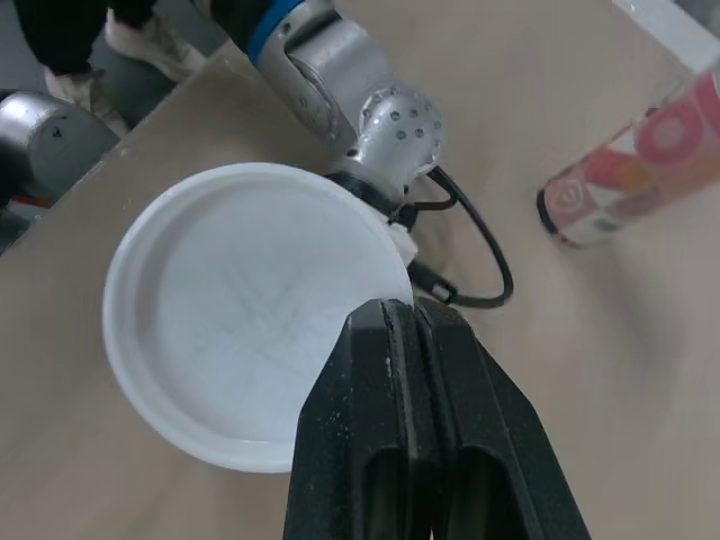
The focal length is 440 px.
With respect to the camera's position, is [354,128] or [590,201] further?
[590,201]

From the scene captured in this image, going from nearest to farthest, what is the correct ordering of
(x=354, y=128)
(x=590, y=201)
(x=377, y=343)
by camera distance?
(x=377, y=343) < (x=354, y=128) < (x=590, y=201)

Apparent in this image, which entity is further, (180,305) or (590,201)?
(590,201)

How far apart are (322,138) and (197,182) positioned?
0.19m

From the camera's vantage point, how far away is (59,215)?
0.24 m

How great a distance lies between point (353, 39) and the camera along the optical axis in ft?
0.83

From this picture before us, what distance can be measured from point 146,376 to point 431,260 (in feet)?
0.78

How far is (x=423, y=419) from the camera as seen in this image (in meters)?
0.06

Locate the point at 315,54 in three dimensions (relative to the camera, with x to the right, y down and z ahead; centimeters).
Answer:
(-2.6, -12.1, 24.5)

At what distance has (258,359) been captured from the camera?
107mm

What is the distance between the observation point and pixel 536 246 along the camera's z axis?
0.35 metres

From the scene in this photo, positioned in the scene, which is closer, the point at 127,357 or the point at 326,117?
the point at 127,357

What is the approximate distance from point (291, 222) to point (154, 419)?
0.173ft

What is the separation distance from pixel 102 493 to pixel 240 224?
0.18 m

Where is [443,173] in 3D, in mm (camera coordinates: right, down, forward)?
(55, -65, 298)

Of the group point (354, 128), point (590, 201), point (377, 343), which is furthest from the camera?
point (590, 201)

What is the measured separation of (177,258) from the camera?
10.1 centimetres

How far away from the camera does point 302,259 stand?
0.11m

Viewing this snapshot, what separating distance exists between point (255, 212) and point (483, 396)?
0.217 ft

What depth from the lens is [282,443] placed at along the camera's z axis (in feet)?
0.33

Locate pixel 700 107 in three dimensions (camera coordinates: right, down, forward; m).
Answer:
(0.198, -0.095, 0.255)

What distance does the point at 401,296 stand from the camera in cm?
10.3

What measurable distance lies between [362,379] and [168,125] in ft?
0.91
